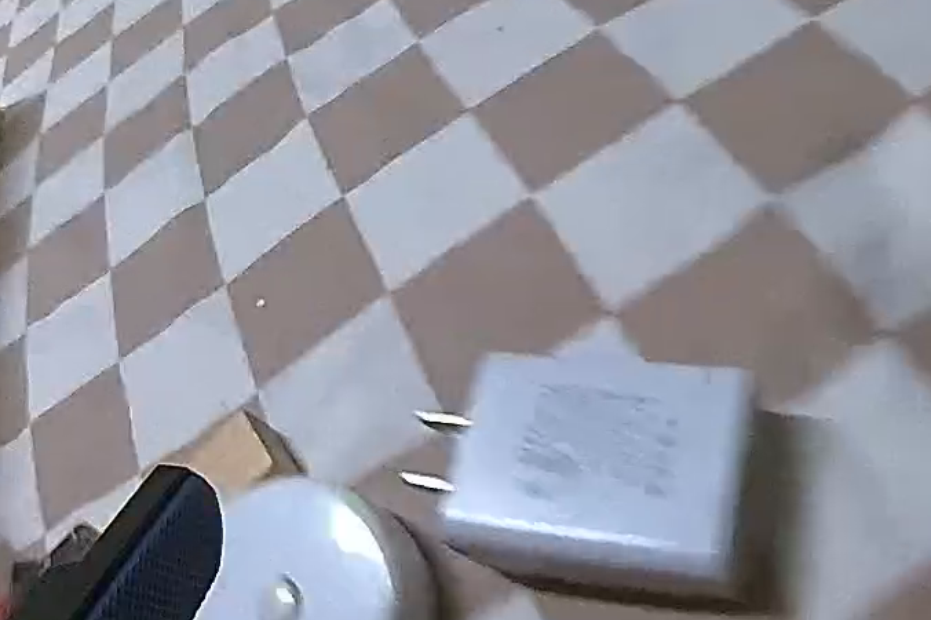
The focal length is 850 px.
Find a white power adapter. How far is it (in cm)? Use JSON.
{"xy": [590, 466], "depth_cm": 12.8}
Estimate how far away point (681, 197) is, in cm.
17.8
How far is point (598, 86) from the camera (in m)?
0.206
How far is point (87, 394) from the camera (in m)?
0.205
